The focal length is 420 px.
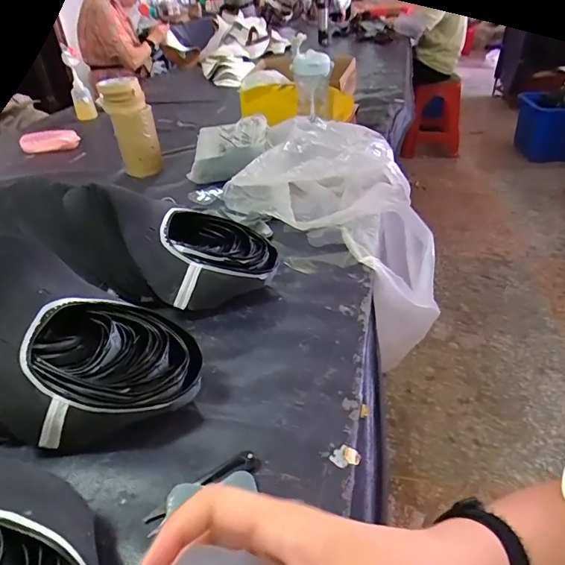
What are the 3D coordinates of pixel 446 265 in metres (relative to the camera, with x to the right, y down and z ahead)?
(0.755, -0.077, 1.947)

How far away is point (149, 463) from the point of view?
39.1cm

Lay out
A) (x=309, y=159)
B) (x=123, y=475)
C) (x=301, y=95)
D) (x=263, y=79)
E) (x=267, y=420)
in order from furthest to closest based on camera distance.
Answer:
(x=263, y=79), (x=301, y=95), (x=309, y=159), (x=267, y=420), (x=123, y=475)

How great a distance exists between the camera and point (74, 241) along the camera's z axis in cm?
53.2

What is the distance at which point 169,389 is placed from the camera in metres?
0.40

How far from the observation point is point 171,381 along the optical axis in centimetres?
40.4

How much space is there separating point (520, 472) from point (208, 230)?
3.535ft

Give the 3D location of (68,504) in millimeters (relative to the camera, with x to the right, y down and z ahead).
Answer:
(-159, 165, 314)

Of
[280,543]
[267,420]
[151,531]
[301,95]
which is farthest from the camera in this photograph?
[301,95]

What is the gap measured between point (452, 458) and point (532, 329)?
659 mm

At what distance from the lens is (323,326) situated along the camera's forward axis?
54.3cm

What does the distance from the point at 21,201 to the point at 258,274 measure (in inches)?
13.79

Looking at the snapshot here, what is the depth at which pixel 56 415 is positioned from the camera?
14.72 inches

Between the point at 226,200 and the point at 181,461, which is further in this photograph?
the point at 226,200

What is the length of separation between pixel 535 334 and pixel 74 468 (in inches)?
62.31

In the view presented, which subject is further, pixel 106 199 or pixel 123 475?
pixel 106 199

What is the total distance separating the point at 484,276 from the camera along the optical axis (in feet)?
6.01

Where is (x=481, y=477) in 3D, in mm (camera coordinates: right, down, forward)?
(528, 516, 1118)

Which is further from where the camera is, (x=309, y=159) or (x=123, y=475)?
(x=309, y=159)

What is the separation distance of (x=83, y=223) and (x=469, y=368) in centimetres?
137.2

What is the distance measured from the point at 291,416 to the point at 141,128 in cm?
77.6

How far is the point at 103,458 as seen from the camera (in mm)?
396

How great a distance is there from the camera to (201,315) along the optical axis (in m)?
0.56
